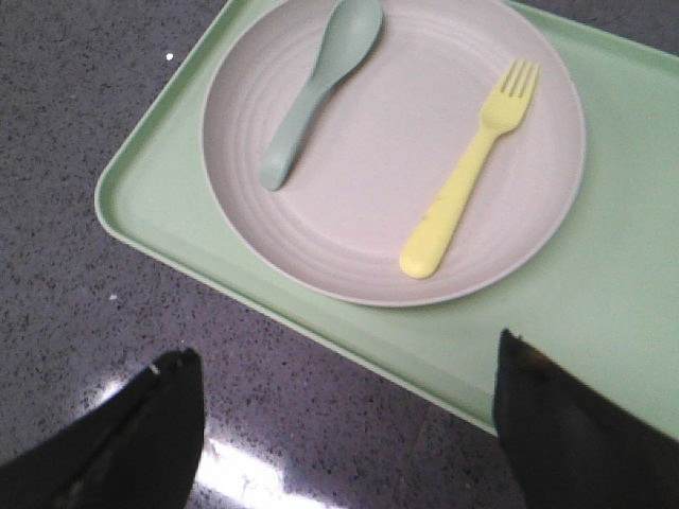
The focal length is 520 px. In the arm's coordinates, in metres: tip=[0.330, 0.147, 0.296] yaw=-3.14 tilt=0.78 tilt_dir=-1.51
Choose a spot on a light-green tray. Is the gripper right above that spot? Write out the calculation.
Light-green tray: at (614, 286)
Spot straight below the gripper: (368, 437)
Gap right in the image ≈ 0.142 m
Gap up in the image ≈ 0.078 m
Image right, in the arm's axes = (cos(yaw), sin(yaw)) = (cos(-3.14), sin(-3.14)) = (-1.000, -0.002)
Image up, in the arm's axes = (-sin(yaw), cos(yaw)) = (0.002, -1.000)
Move = gap right * image right + gap up * image up = 0.142 * (-1.000, -0.002) + 0.078 * (0.002, -1.000) = (-0.142, -0.078) m
New position = tip + move = (0.330, 0.147) + (-0.142, -0.078) = (0.188, 0.069) m
Length of the move = sqrt((-0.142)^2 + (-0.078)^2) = 0.162 m
Lined up (within 0.02 m)? 0.162 >= 0.02, so no
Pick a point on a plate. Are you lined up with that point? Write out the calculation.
Plate: at (371, 180)
Spot straight below the gripper: (368, 437)
Gap right in the image ≈ 0.008 m
Gap up in the image ≈ 0.151 m
Image right, in the arm's axes = (cos(yaw), sin(yaw)) = (cos(-3.14), sin(-3.14)) = (-1.000, -0.002)
Image up, in the arm's axes = (-sin(yaw), cos(yaw)) = (0.002, -1.000)
Move = gap right * image right + gap up * image up = 0.008 * (-1.000, -0.002) + 0.151 * (0.002, -1.000) = (-0.008, -0.151) m
New position = tip + move = (0.330, 0.147) + (-0.008, -0.151) = (0.322, -0.004) m
Length of the move = sqrt((-0.008)^2 + (-0.151)^2) = 0.151 m
Lined up (within 0.02 m)? 0.151 >= 0.02, so no
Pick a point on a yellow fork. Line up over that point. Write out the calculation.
Yellow fork: at (467, 180)
Spot straight below the gripper: (368, 437)
Gap right in the image ≈ 0.065 m
Gap up in the image ≈ 0.142 m
Image right, in the arm's axes = (cos(yaw), sin(yaw)) = (cos(-3.14), sin(-3.14)) = (-1.000, -0.002)
Image up, in the arm's axes = (-sin(yaw), cos(yaw)) = (0.002, -1.000)
Move = gap right * image right + gap up * image up = 0.065 * (-1.000, -0.002) + 0.142 * (0.002, -1.000) = (-0.065, -0.142) m
New position = tip + move = (0.330, 0.147) + (-0.065, -0.142) = (0.265, 0.005) m
Length of the move = sqrt((-0.065)^2 + (-0.142)^2) = 0.156 m
Lined up to begin with (within 0.02 m)? 0.156 >= 0.02, so no
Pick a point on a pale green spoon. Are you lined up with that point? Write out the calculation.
Pale green spoon: at (317, 89)
Spot straight below the gripper: (368, 437)
Gap right in the image ≈ -0.025 m
Gap up in the image ≈ 0.218 m
Image right, in the arm's axes = (cos(yaw), sin(yaw)) = (cos(-3.14), sin(-3.14)) = (-1.000, -0.002)
Image up, in the arm's axes = (-sin(yaw), cos(yaw)) = (0.002, -1.000)
Move = gap right * image right + gap up * image up = -0.025 * (-1.000, -0.002) + 0.218 * (0.002, -1.000) = (0.025, -0.218) m
New position = tip + move = (0.330, 0.147) + (0.025, -0.218) = (0.355, -0.071) m
Length of the move = sqrt(0.025^2 + (-0.218)^2) = 0.219 m
Lined up (within 0.02 m)? 0.219 >= 0.02, so no
